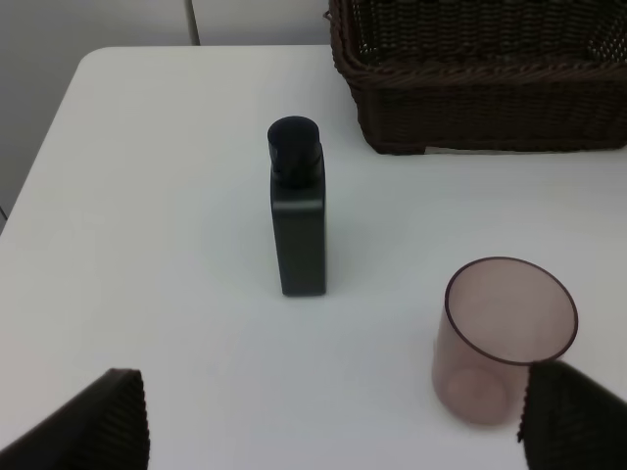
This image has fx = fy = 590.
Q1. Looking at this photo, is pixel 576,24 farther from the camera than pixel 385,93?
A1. Yep

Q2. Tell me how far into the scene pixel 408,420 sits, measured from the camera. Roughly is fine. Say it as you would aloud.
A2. Fifteen inches

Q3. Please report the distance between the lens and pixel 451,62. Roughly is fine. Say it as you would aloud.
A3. Twenty-four inches

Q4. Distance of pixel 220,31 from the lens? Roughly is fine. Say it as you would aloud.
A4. Twenty-six inches

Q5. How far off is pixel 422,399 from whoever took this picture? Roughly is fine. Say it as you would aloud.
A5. Fifteen inches

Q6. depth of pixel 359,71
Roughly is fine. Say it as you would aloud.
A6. Eighteen inches

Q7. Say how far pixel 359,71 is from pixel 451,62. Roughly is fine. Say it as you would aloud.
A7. Eight inches

